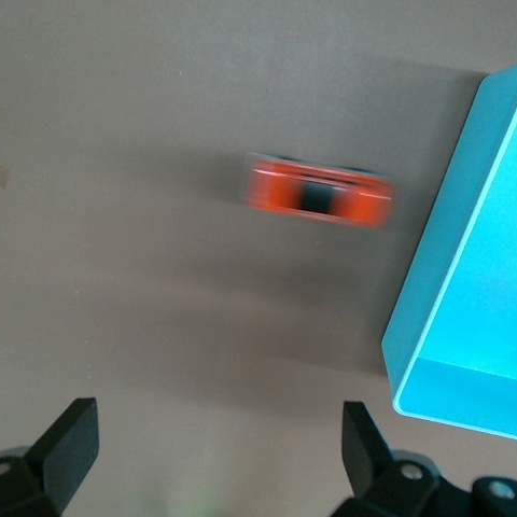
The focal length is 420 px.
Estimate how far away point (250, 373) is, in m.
0.506
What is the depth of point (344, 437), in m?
0.146
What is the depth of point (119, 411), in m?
0.539
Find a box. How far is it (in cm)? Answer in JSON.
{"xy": [489, 349], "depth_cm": 47.3}
